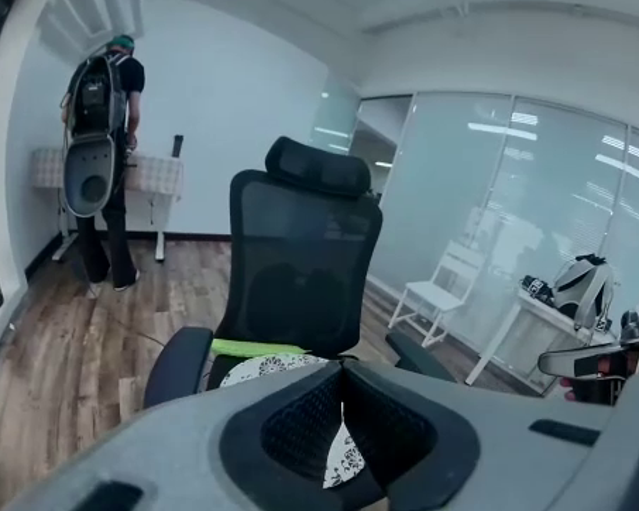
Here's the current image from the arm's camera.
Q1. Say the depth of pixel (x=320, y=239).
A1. 681 millimeters

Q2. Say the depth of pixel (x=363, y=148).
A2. 2792 millimeters

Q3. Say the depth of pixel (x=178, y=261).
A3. 1798 millimeters

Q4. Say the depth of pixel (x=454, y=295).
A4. 1700 millimeters

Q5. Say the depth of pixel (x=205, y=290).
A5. 1544 millimeters

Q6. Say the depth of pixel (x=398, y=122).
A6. 2336 millimeters

